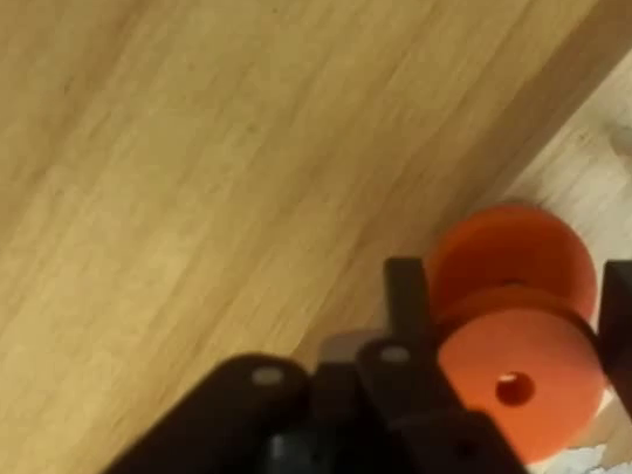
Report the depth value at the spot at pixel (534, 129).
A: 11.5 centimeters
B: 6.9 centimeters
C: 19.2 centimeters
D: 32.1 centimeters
C
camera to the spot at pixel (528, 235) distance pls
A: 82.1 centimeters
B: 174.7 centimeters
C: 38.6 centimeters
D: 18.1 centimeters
D
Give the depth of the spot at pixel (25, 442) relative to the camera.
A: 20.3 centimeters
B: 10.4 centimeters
A
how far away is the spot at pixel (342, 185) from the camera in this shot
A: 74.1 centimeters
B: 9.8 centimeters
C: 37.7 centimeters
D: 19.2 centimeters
D
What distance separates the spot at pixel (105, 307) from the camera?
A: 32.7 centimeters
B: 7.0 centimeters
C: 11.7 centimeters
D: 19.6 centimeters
D
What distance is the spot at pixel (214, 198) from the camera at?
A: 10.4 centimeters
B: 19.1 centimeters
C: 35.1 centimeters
B
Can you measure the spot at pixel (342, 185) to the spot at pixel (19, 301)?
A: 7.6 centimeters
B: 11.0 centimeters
A
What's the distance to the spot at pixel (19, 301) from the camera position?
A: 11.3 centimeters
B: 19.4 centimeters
B
